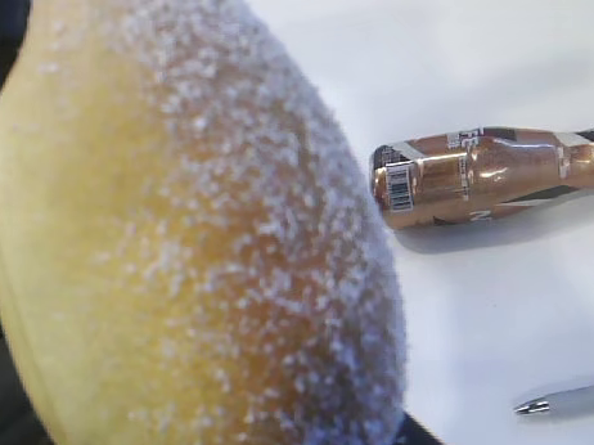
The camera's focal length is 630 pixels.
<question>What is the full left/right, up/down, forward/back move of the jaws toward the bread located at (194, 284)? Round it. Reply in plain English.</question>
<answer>The arm brings its fingertips to the bread located at (194, 284) by translating the gripper 0.00 metres left, 0.04 metres up and 0.03 metres back.</answer>
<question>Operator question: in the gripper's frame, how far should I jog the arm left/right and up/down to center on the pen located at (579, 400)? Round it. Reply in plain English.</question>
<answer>In the tool frame, pointing the fingers straight at the pen located at (579, 400) calls for a shift of 0.19 metres right and 0.11 metres down.</answer>
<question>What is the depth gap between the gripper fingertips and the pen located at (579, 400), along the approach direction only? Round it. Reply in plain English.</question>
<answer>The forward distance from the fingertips along the tool axis to the pen located at (579, 400) is 0.16 metres.</answer>
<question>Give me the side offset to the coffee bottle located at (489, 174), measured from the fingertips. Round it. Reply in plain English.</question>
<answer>With respect to the gripper tips, the lateral displacement of the coffee bottle located at (489, 174) is 0.17 metres right.</answer>
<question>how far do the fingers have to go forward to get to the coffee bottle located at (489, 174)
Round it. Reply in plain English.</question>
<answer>The coffee bottle located at (489, 174) lies ahead of the gripper tips, along the gripper axis, by 0.27 metres.</answer>
